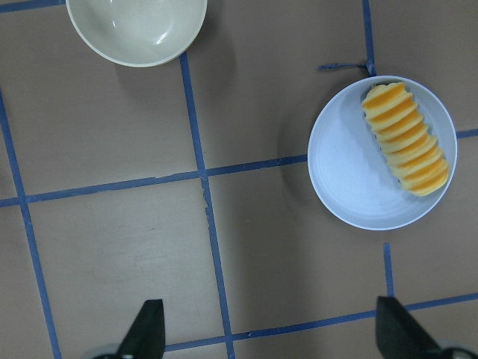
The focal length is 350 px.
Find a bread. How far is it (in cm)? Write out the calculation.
Pixel: (412, 152)
Endpoints: (379, 85), (432, 191)
Apparent size = √((432 − 379)² + (191 − 85)²) = 119 px
True size ≈ 15.2 cm
Depth = focal length × true size ÷ apparent size = 350 × 15.2 ÷ 119 = 44.7 cm
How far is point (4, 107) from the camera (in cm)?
44.0
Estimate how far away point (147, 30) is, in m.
0.434
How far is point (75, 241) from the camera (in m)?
0.466
